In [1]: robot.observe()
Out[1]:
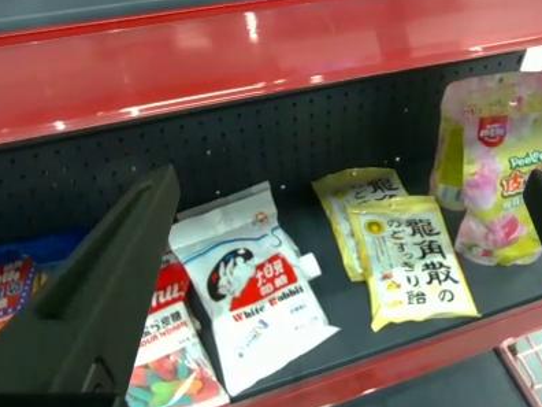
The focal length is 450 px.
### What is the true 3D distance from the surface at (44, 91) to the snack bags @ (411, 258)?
479 millimeters

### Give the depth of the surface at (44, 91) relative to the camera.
191 millimeters

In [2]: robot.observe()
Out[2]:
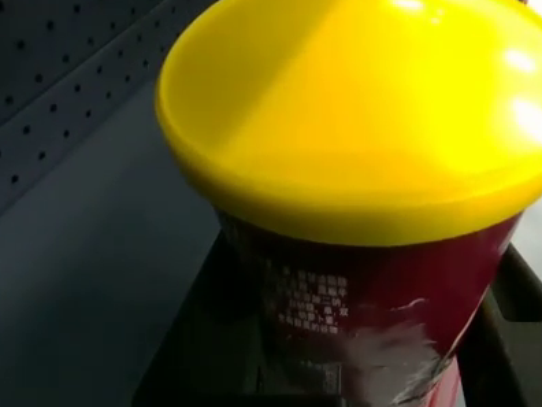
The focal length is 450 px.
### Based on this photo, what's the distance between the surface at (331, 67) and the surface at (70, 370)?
259 millimeters

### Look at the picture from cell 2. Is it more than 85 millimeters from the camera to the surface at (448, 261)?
no

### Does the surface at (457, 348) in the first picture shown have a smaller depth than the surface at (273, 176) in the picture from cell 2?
no

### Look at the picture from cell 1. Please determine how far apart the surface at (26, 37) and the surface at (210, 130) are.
421 millimeters

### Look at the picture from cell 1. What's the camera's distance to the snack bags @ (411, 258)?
566 millimeters

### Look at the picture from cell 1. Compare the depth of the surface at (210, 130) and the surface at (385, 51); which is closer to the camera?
the surface at (385, 51)

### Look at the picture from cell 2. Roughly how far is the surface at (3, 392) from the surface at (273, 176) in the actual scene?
271 millimeters

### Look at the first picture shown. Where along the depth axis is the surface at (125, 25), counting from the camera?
188 millimeters

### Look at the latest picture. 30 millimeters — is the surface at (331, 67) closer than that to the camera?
no

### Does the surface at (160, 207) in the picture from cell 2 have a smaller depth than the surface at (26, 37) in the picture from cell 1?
no

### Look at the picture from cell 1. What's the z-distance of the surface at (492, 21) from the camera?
214 millimeters

